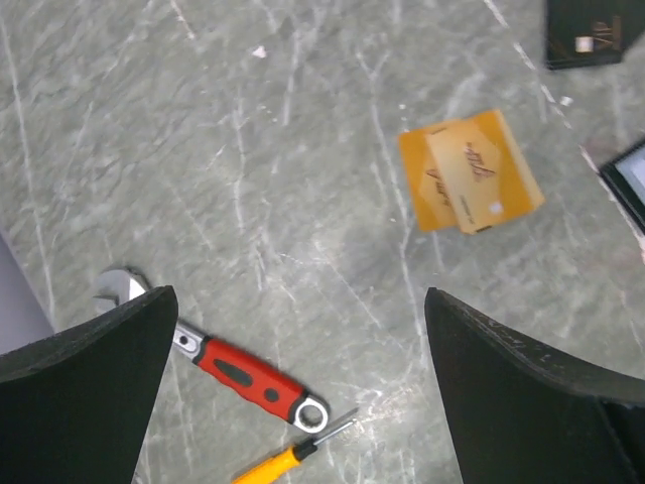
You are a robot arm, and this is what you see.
When passing the black card at (596,27) over to the orange-gold card at (432,206), does the object travel rightward in the photo? No.
Which way would a fan aimed from the orange-gold card at (432,206) at the black card at (596,27) push the air, right or left as seen by the camera? Right.
If pixels are streamed from the bottom row upward, does the black card at (596,27) arrive before the orange-gold card at (432,206)? No.
